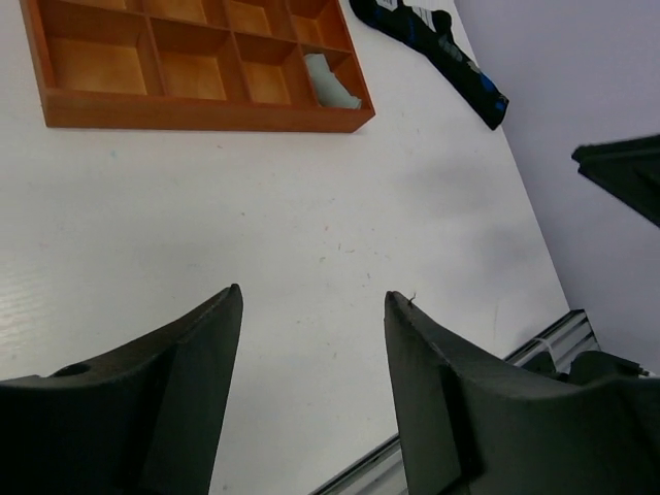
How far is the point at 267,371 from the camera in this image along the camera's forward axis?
390mm

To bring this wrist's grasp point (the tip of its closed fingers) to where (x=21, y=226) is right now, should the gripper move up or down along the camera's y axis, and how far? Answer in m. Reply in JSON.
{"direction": "up", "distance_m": 0.036}

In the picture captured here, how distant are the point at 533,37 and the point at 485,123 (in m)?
0.18

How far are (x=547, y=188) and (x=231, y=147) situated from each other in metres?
0.64

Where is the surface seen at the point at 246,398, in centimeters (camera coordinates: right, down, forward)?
(-7.5, 13.7, 37.1)

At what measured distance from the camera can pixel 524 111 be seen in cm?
78.5

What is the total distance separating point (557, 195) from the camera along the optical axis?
0.77m

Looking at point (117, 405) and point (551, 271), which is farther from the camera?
point (551, 271)

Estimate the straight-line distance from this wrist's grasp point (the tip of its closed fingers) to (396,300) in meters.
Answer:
0.03

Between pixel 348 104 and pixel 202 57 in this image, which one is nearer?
pixel 202 57

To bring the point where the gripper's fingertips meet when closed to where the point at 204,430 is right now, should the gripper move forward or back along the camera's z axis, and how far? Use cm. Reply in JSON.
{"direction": "back", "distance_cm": 4.3}

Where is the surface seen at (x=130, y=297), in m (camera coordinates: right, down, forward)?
(-0.167, 0.040, 0.338)

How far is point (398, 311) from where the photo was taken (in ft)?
0.39

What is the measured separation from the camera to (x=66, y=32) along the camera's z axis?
0.35 meters

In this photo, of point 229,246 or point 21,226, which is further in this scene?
point 229,246

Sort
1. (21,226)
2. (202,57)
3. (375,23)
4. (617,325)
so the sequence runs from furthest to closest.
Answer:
(617,325) > (375,23) > (202,57) > (21,226)

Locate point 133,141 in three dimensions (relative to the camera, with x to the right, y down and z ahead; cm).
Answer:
(-18.1, -10.1, 37.2)

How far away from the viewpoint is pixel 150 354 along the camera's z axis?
8.4 centimetres

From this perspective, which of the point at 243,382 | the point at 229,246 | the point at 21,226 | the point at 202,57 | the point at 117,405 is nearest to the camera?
the point at 117,405

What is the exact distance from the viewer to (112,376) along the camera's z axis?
6.8cm

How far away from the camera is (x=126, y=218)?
35.2cm

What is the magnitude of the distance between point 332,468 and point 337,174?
0.33 meters

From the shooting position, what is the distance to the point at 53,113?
12.62 inches

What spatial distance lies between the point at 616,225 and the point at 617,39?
1.007ft

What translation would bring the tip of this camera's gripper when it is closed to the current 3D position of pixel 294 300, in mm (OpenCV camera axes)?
(-30, 35, 277)

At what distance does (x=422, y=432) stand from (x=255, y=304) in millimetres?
324

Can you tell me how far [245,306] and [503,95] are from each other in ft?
2.20
